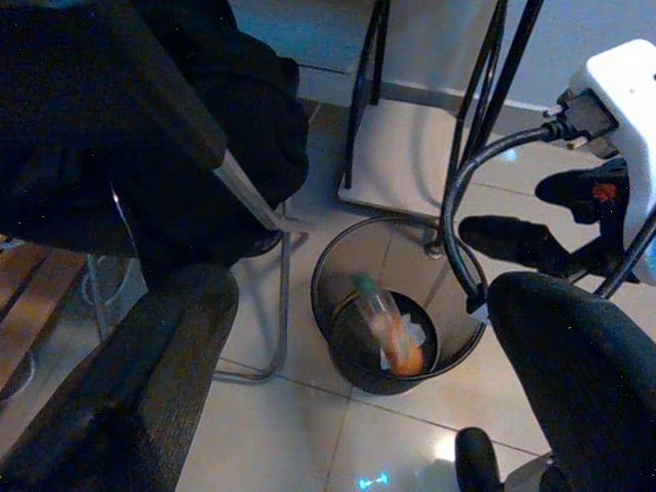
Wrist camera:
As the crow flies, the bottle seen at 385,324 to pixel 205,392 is 26.2 in.
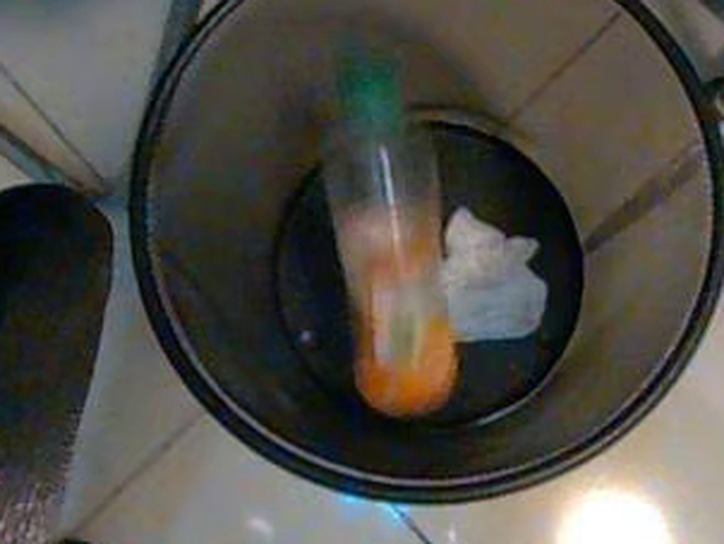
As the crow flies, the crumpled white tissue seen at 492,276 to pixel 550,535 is 6.5 in.
